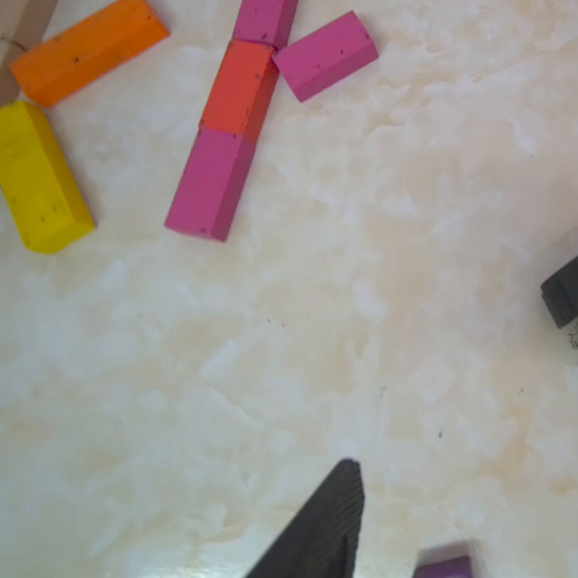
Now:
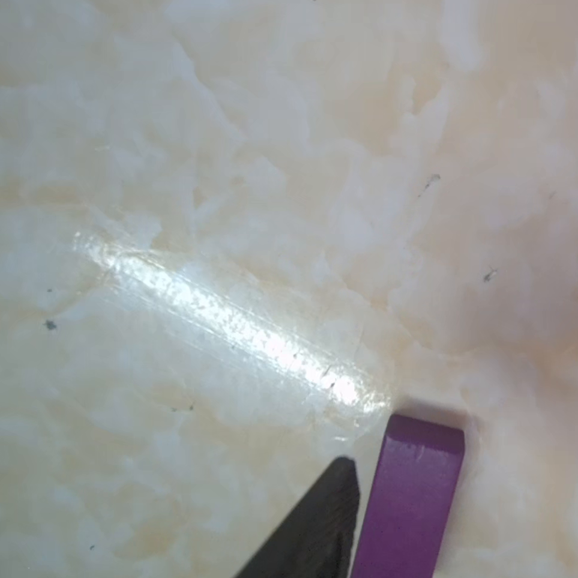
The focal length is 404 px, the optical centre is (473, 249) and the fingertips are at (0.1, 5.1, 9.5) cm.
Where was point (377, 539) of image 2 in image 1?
out of view
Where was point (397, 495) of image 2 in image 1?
out of view
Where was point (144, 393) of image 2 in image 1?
out of view
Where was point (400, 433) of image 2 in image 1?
out of view
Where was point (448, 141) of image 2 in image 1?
[384, 363]
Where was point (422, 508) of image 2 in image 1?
out of view
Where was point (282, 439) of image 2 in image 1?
out of view
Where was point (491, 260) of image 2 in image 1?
[438, 422]
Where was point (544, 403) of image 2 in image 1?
[514, 504]
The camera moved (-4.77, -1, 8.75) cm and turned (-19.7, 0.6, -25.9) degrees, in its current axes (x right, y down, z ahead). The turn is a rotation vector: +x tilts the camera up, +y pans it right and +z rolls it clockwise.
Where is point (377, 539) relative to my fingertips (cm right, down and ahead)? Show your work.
In image 1: out of view, so can't triangulate
Depth ≈ 14.3 cm
Right of the camera ≈ -3.4 cm
Down from the camera ≈ 9.6 cm
From the fingertips = (right, down, depth) - fingertips = (-3.4, 9.6, 14.3) - (0.1, 5.1, 9.5) = (-3.5, 4.5, 4.8) cm
Would closing now pinch that exact spot? no
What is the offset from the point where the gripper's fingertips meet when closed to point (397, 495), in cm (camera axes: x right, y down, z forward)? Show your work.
In image 1: out of view, so can't triangulate
Depth ≈ 14.2 cm
Right of the camera ≈ -2.7 cm
Down from the camera ≈ 8.1 cm
From the fingertips = (right, down, depth) - fingertips = (-2.7, 8.1, 14.2) - (0.1, 5.1, 9.5) = (-2.8, 3.0, 4.7) cm
Would closing now pinch that exact spot? no
